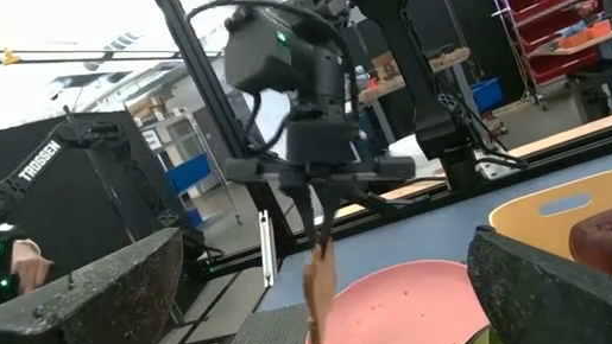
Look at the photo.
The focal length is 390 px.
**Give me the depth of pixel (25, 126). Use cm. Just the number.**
223.7

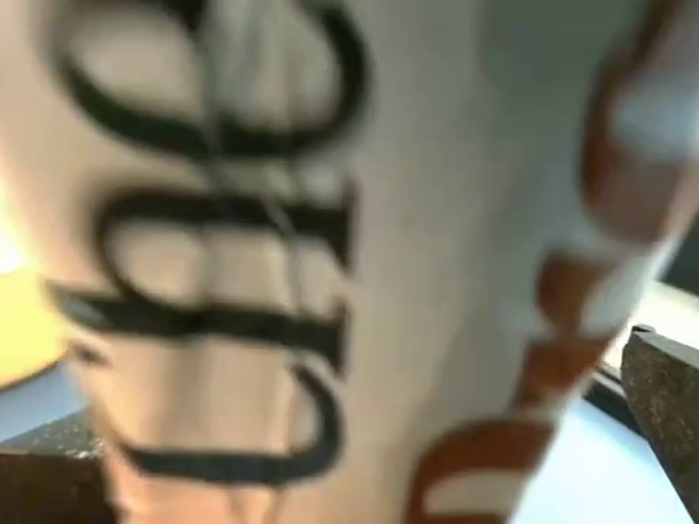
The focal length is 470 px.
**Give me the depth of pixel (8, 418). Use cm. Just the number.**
25.8

